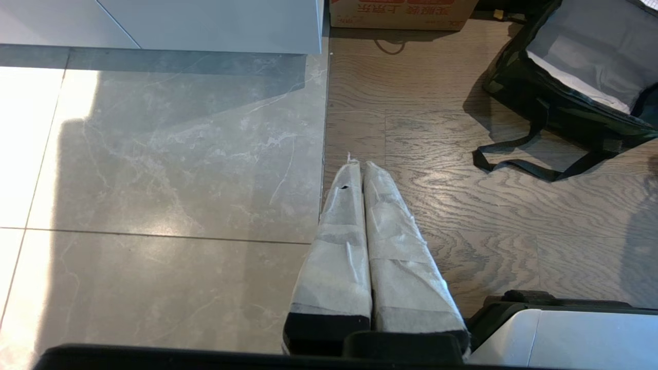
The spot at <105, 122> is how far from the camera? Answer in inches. ~27.6 inches
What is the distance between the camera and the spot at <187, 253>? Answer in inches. ~25.2 inches
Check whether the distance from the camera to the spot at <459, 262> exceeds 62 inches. No
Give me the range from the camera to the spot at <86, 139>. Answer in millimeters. ~694 millimeters
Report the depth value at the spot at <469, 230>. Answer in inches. ~25.7 inches
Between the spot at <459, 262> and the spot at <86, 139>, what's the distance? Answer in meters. ~0.817 meters
